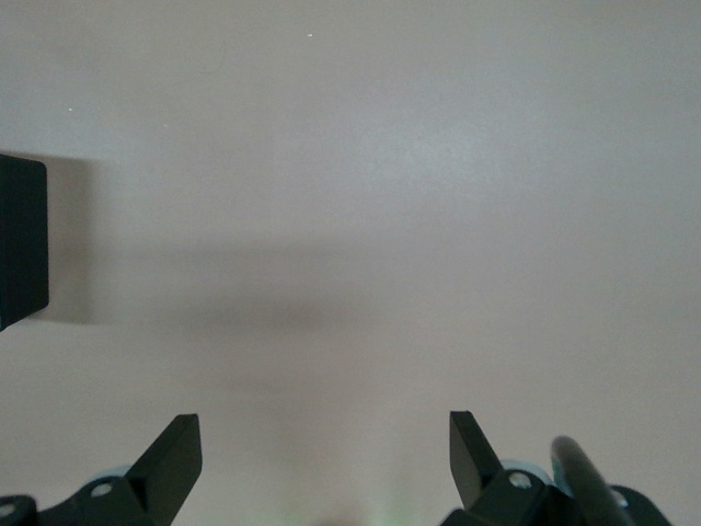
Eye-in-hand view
the spot at pixel <161, 387> further than 36 inches from cam -> No
How far away from the viewer does the spot at pixel <262, 285> sit, in inches? -> Its depth is about 25.1 inches.
what depth is the spot at pixel <581, 42> at
Measure in inches. -> 22.3 inches or so.
How far is the spot at pixel <420, 157> away from the spot at pixel <161, 387>, in inches? -> Around 21.0 inches.
At what distance from the camera does the spot at pixel <420, 157> appear, in inches? -> The spot at pixel <420, 157> sits about 23.6 inches away.
what is distance between the spot at pixel <581, 42> and the spot at pixel <312, 147>
Measure in inches. -> Somewhere around 15.4 inches.
Estimate the camera's range to the spot at pixel <312, 147>. Measure in inches. -> About 23.6 inches from the camera.
